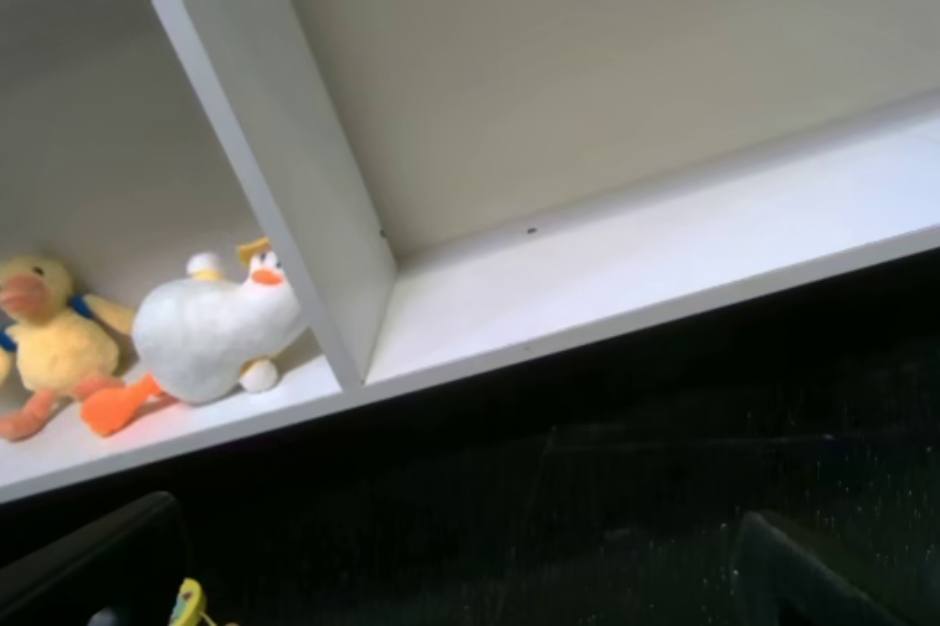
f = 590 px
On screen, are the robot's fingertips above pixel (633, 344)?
no
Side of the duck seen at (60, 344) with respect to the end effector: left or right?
left
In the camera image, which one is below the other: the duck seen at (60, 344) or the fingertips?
the fingertips
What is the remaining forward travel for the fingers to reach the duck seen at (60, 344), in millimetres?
about 251 mm
